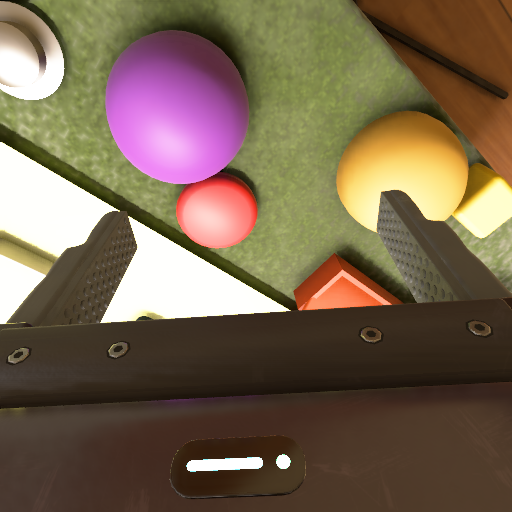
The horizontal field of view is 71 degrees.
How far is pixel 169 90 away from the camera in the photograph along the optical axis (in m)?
0.21

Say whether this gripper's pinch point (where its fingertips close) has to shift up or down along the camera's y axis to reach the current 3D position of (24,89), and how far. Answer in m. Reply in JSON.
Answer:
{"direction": "up", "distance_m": 0.097}

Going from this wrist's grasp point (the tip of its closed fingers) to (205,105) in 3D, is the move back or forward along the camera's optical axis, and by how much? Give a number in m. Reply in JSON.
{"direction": "forward", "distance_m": 0.051}

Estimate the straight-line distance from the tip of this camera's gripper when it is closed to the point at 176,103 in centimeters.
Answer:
9.7

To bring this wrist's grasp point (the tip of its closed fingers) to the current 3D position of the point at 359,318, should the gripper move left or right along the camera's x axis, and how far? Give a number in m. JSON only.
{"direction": "right", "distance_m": 0.022}

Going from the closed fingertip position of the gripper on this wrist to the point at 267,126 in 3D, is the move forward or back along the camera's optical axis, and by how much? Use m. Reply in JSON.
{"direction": "forward", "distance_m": 0.118}

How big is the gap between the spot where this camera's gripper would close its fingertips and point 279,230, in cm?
17.4

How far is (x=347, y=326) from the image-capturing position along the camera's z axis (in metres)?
0.07

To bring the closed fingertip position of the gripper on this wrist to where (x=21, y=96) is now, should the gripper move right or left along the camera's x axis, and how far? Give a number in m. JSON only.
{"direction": "left", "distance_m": 0.160}

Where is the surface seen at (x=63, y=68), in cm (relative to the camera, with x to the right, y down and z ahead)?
(-12.9, -12.6, 24.1)

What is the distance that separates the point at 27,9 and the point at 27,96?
5.2 cm

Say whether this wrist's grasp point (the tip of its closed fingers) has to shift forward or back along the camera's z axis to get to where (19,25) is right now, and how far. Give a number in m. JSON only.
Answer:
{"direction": "forward", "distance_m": 0.059}

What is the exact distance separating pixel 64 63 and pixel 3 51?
34 mm

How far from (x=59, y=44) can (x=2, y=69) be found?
0.04m

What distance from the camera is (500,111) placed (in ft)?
3.55

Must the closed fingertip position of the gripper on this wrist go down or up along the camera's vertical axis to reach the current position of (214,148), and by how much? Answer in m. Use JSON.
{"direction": "up", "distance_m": 0.053}

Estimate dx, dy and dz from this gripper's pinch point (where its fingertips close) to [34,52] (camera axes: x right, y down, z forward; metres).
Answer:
(-0.136, -0.110, 0.060)

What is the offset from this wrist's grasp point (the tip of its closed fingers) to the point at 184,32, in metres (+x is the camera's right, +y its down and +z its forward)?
(-0.045, -0.127, 0.067)

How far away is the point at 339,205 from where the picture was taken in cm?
32.6

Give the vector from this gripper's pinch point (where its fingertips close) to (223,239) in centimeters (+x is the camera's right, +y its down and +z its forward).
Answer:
(-2.7, 0.2, 15.3)
